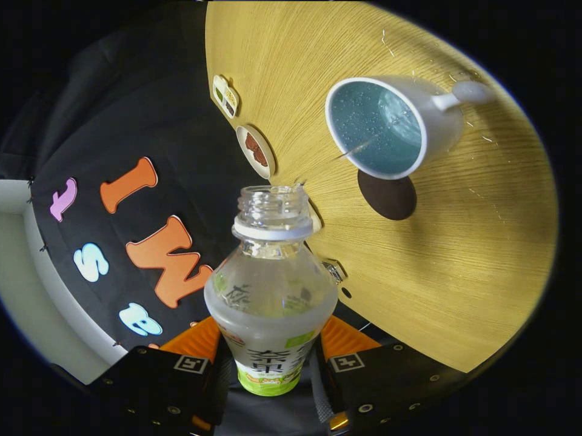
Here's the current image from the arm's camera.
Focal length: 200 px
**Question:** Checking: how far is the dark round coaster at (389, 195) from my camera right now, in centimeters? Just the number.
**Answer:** 24

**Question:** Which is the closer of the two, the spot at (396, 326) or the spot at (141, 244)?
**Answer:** spot at (396, 326)

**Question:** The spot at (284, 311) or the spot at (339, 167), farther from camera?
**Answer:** spot at (339, 167)

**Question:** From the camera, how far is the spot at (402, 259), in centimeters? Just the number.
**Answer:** 29

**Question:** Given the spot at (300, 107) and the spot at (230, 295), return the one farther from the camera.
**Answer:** spot at (300, 107)

